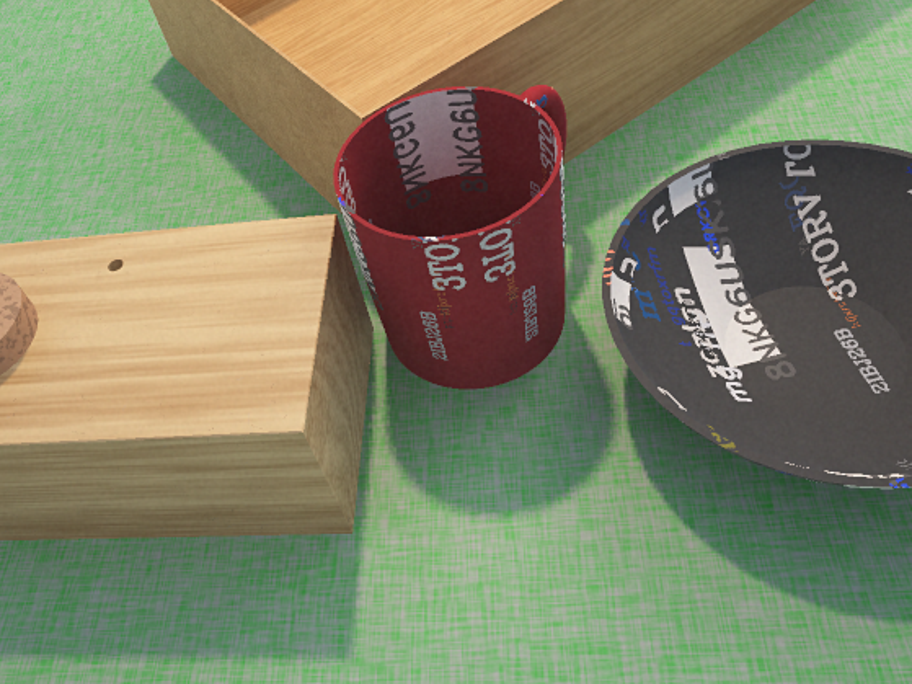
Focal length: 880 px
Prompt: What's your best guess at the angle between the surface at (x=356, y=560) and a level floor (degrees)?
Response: 0 degrees

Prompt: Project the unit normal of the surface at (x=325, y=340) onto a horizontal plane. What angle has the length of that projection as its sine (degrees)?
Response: 89 degrees

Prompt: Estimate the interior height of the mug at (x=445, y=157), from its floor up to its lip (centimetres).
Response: 9 cm

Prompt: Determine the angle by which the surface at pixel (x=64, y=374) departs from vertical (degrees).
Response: 90 degrees

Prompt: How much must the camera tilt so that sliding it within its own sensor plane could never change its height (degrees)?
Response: 38 degrees

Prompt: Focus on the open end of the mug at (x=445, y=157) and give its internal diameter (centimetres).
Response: 8 cm

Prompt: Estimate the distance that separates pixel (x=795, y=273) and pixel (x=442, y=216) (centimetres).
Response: 16 cm

